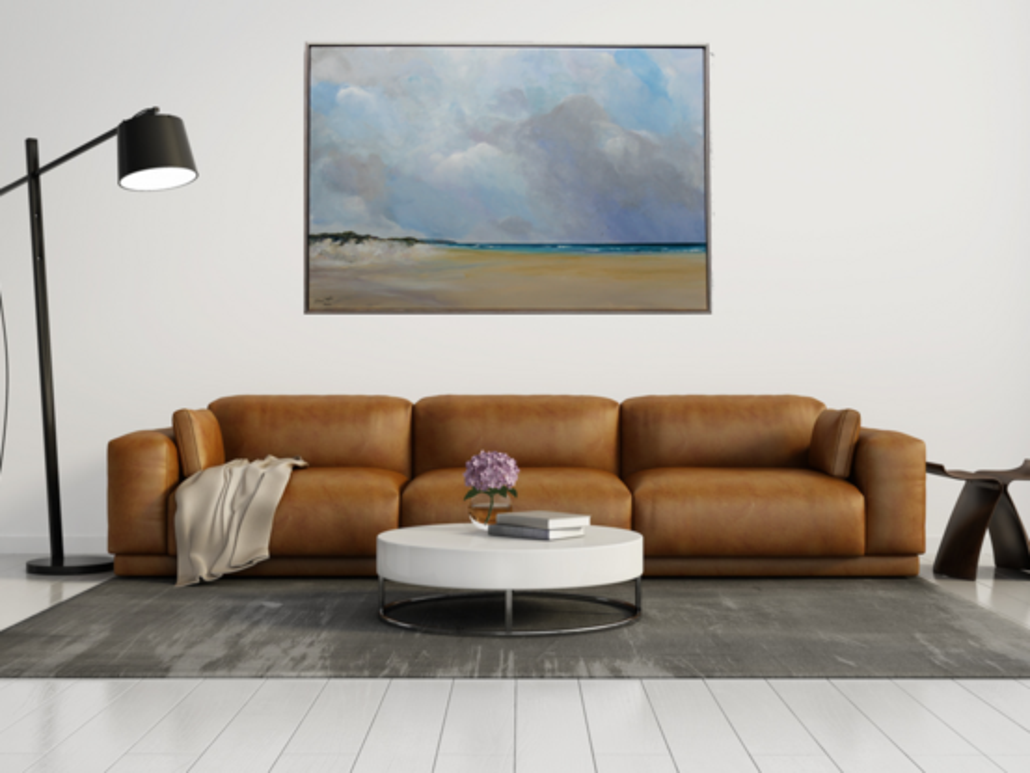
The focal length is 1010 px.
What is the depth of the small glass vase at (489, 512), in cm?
342.8
